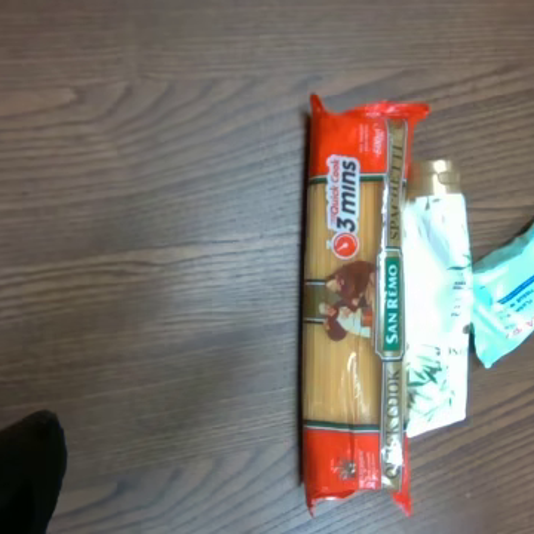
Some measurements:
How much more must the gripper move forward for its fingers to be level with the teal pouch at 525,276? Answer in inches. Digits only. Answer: 11.1
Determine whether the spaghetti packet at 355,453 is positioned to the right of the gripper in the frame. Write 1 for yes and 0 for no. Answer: 1
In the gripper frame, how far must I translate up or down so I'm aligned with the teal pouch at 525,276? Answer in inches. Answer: 4.3 down
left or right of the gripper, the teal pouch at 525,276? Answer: right
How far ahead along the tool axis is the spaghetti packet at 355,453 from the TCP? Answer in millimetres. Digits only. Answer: 180
